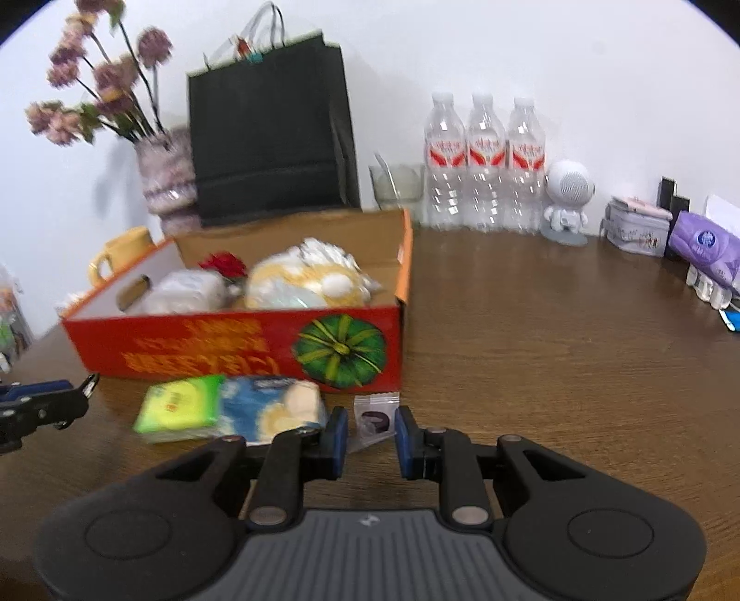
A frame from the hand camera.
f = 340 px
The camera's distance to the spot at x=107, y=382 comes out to 26.4 cm.
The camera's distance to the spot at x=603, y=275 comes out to 37.3 cm.
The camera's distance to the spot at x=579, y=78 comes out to 37.1 cm.
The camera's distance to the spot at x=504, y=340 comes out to 27.5 cm.
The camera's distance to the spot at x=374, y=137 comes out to 51.1 cm.
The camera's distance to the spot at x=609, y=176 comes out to 45.4 cm.
